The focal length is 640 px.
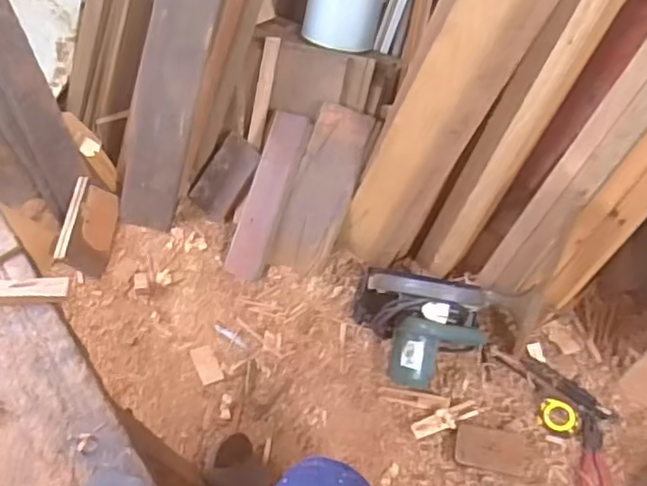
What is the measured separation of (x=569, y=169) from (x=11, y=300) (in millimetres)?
924

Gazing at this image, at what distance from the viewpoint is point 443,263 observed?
56.39 inches

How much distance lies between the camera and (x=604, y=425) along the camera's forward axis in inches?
50.15

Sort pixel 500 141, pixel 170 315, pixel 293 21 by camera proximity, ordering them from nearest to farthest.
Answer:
pixel 500 141
pixel 170 315
pixel 293 21

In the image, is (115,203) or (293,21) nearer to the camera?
(115,203)

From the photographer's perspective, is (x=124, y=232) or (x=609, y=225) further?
(x=124, y=232)

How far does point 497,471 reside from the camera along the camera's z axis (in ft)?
4.057

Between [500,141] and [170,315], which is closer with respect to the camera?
[500,141]

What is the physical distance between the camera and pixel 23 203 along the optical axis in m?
1.398

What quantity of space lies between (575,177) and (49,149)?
1025 mm

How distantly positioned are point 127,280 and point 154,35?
51.6cm

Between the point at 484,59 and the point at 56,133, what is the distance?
86.5 cm

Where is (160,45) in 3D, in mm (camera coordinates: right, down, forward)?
(-320, -384, 1223)

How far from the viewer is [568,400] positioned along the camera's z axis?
51.49 inches

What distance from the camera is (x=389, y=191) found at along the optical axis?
4.350 ft

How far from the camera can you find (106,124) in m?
1.454

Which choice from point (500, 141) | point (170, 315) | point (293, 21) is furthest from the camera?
point (293, 21)

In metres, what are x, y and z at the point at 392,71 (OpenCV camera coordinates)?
(0.147, -0.380, 1.450)

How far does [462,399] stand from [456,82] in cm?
61.1

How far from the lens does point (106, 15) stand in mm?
1373

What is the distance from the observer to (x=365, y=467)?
123.7cm

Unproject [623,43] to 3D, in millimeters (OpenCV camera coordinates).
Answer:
(512, -344, 1173)

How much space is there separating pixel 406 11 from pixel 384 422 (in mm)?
898
